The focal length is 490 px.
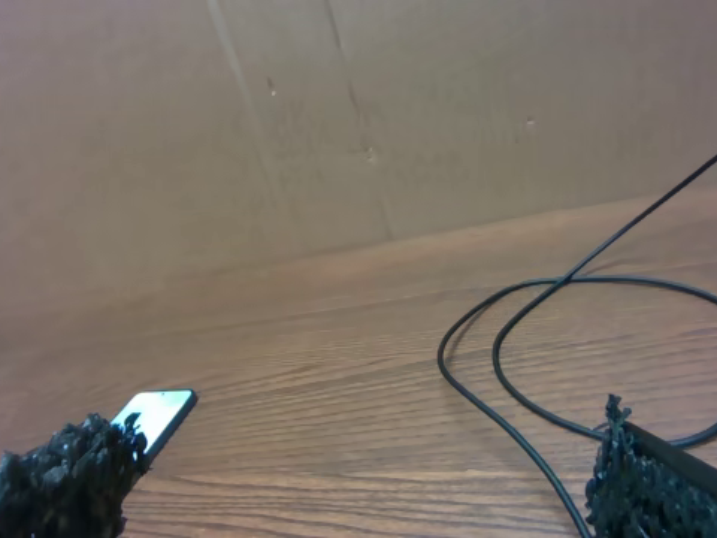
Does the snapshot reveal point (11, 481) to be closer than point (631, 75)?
Yes

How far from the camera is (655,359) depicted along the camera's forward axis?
1.098 ft

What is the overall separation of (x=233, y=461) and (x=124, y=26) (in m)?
0.55

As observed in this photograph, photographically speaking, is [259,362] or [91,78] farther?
[91,78]

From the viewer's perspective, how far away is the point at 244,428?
401 mm

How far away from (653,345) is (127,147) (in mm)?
680

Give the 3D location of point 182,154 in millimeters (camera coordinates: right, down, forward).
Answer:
(-243, -159, 674)

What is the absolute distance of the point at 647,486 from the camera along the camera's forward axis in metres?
0.08

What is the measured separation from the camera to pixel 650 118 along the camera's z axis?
0.52 metres

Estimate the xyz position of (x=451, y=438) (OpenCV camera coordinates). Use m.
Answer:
(0.064, 0.115, 0.327)

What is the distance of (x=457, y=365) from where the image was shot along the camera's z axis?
0.39 metres

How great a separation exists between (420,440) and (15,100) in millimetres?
739

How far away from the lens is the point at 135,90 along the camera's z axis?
0.65m

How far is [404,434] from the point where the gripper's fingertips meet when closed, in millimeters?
264

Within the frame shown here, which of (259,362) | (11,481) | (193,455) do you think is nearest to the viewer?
(11,481)

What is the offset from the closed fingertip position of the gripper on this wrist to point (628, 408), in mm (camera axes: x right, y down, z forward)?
(169, 54, 207)

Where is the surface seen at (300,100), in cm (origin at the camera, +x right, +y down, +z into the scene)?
(-7.1, -20.9, 60.2)

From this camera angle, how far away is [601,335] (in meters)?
0.37

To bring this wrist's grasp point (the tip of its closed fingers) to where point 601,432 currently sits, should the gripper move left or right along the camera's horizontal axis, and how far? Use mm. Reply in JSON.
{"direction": "right", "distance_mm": 148}

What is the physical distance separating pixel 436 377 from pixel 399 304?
128 millimetres

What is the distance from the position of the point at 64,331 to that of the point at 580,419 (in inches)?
27.69

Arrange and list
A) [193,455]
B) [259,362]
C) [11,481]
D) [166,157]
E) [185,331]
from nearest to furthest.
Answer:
1. [11,481]
2. [193,455]
3. [259,362]
4. [185,331]
5. [166,157]

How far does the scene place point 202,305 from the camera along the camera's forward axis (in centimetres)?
65.1

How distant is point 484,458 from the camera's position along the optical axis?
306 millimetres

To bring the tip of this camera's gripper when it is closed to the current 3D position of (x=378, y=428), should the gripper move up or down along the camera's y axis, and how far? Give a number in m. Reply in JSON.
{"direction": "down", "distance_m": 0.082}

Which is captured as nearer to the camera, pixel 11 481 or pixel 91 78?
pixel 11 481

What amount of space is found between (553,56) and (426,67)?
0.14 meters
